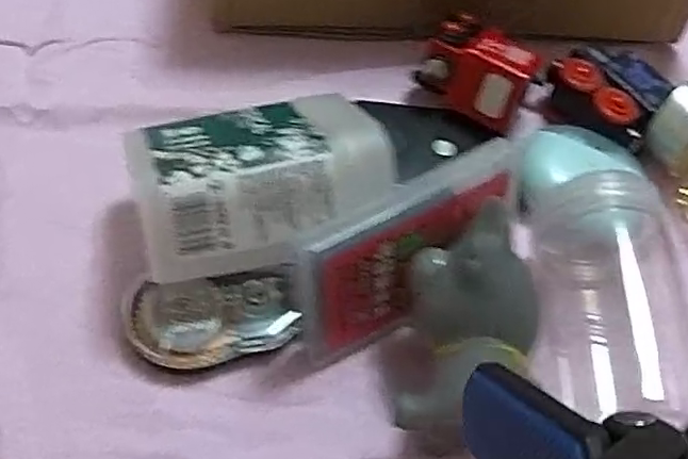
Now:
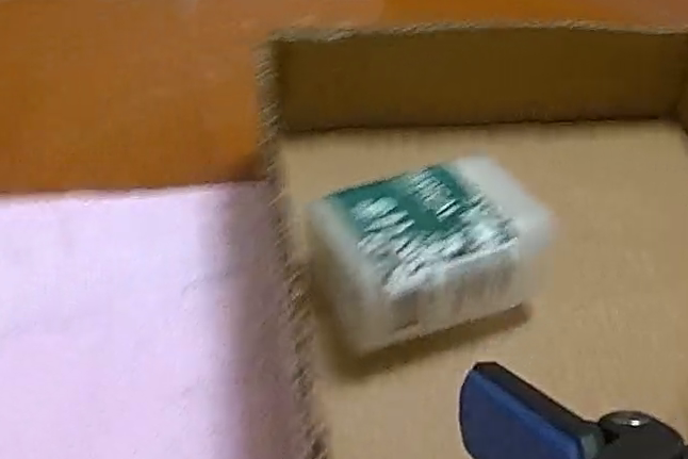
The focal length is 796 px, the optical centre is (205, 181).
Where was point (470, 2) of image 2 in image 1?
out of view
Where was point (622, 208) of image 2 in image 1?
out of view
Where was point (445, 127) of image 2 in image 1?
out of view
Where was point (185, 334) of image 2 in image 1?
out of view
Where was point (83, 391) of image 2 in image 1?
out of view
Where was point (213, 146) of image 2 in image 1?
out of view
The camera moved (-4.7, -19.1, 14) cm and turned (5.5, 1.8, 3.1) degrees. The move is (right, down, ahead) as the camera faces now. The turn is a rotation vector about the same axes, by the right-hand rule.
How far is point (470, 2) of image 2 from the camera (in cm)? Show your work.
In image 1: out of view, so can't triangulate
Depth by eye ≈ 50.5 cm
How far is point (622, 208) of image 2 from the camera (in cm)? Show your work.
In image 1: out of view, so can't triangulate
Depth by eye ≈ 35.6 cm
